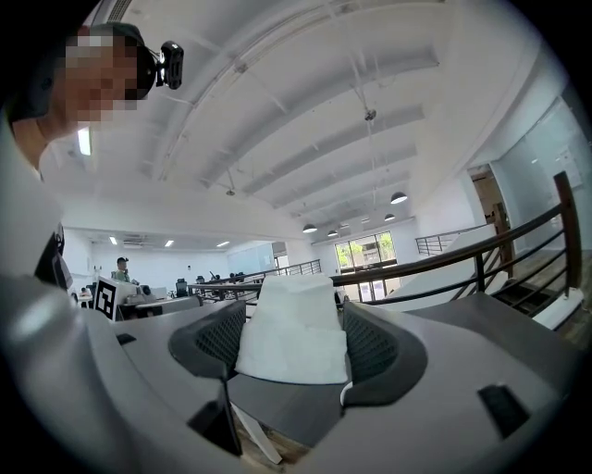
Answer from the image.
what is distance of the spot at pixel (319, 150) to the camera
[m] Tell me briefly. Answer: About 3.57 meters from the camera.
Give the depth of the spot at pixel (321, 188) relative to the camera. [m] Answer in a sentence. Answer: Its depth is about 5.26 meters.
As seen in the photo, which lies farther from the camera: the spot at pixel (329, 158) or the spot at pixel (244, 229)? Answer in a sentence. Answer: The spot at pixel (244, 229), it's more distant.
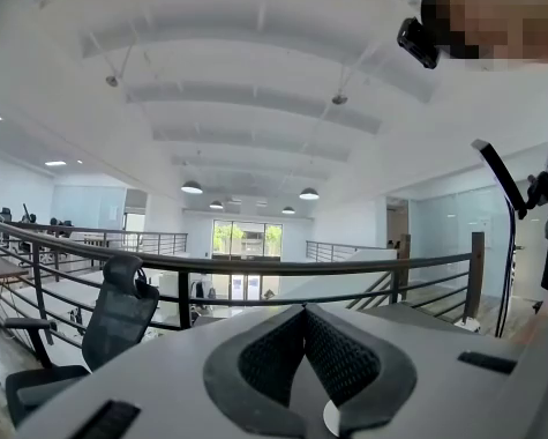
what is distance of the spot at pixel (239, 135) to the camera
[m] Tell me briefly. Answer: About 4.90 meters from the camera.
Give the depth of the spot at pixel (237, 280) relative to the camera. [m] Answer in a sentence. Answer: Its depth is about 9.65 meters.
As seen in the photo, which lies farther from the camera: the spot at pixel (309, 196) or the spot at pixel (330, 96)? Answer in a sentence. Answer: The spot at pixel (309, 196), it's more distant.
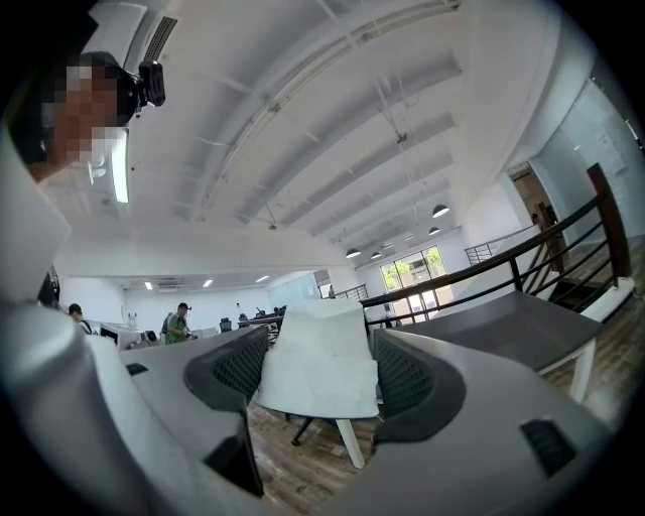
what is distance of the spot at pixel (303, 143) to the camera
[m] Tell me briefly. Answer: About 2.62 meters from the camera.
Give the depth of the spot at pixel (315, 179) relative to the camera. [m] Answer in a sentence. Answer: Its depth is about 3.88 meters.
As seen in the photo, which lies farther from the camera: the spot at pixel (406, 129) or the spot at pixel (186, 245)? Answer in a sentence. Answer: The spot at pixel (186, 245), it's more distant.
